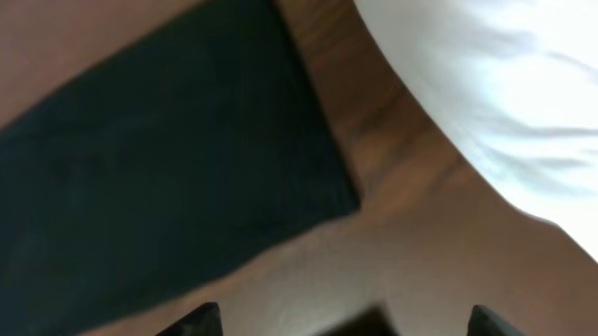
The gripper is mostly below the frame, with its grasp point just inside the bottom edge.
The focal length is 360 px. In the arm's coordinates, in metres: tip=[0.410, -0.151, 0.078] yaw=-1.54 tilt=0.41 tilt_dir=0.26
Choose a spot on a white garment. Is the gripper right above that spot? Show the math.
White garment: pixel (556, 83)
Spot straight below the gripper: (362, 264)
Offset right in the image ~ 0.087 m
Offset up in the image ~ 0.084 m
Image right, in the arm's axes = (cos(yaw), sin(yaw)) = (cos(-1.54), sin(-1.54)) = (0.031, -1.000)
Image up, in the arm's axes = (-sin(yaw), cos(yaw)) = (1.000, 0.031)
Move = offset right * image right + offset up * image up = 0.087 * (0.031, -1.000) + 0.084 * (1.000, 0.031) = (0.087, -0.084) m
Goal = tip + move = (0.410, -0.151) + (0.087, -0.084) = (0.497, -0.235) m
Length of the move = sqrt(0.087**2 + (-0.084)**2) = 0.121 m
Lined up (within 0.02 m)? 0.121 >= 0.02, so no
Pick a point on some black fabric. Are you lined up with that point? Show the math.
Black fabric: pixel (167, 167)
Spot straight below the gripper: (362, 264)
Offset right in the image ~ -0.102 m
Offset up in the image ~ 0.049 m
Image right, in the arm's axes = (cos(yaw), sin(yaw)) = (cos(-1.54), sin(-1.54)) = (0.031, -1.000)
Image up, in the arm's axes = (-sin(yaw), cos(yaw)) = (1.000, 0.031)
Move = offset right * image right + offset up * image up = -0.102 * (0.031, -1.000) + 0.049 * (1.000, 0.031) = (0.046, 0.104) m
Goal = tip + move = (0.410, -0.151) + (0.046, 0.104) = (0.456, -0.047) m
Length of the move = sqrt(0.046**2 + 0.104**2) = 0.114 m
Lined up (within 0.02 m)? 0.114 >= 0.02, so no
